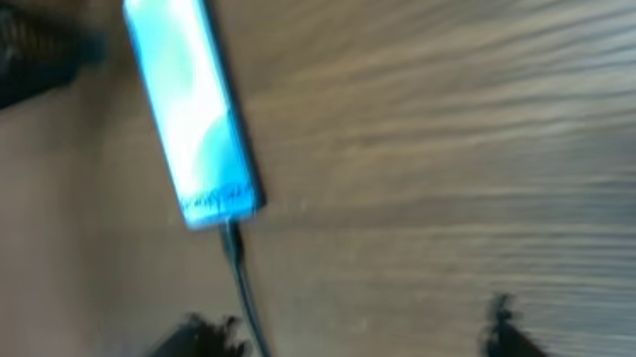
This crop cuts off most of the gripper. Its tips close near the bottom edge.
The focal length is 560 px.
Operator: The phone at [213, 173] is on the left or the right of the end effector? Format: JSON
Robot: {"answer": "left"}
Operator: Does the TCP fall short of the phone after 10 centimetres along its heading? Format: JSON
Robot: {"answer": true}
